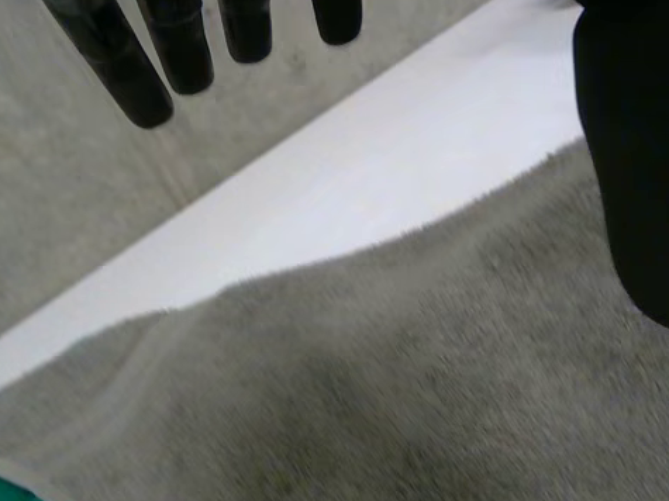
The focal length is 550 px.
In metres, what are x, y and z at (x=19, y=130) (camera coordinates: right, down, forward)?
(-0.295, -0.113, 0.523)

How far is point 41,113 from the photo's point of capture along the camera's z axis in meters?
0.532

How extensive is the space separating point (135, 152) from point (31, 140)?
9.8 centimetres

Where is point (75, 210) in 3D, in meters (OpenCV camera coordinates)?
(-0.262, -0.041, 0.566)

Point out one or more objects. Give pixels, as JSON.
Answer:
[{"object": "towel", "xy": [464, 428]}]

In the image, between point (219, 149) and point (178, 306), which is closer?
point (178, 306)

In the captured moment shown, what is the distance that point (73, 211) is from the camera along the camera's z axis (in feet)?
1.855

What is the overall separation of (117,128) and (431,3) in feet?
1.595

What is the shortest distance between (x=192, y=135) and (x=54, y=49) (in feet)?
0.511

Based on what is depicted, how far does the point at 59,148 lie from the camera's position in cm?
54.7

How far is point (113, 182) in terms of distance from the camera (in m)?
0.582

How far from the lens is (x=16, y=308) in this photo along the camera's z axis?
0.550 metres

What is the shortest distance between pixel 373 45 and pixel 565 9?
0.802 feet

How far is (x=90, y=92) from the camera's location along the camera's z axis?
0.553 m

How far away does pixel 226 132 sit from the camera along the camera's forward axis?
64.6cm

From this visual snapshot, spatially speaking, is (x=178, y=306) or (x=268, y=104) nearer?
(x=178, y=306)

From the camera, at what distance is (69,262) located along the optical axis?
1.875ft
